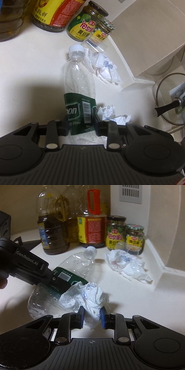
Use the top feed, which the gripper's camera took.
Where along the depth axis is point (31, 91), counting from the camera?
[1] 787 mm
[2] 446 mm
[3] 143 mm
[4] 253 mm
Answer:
3
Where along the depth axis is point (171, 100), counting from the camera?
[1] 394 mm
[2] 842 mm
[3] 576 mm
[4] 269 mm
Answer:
3
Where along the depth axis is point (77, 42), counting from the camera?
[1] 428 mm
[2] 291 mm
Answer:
2
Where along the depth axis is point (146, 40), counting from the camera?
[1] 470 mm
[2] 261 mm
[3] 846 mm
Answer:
2
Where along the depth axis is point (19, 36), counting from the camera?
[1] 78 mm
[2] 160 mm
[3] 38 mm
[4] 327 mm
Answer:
2
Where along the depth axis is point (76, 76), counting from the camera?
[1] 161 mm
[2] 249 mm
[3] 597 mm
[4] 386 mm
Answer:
1
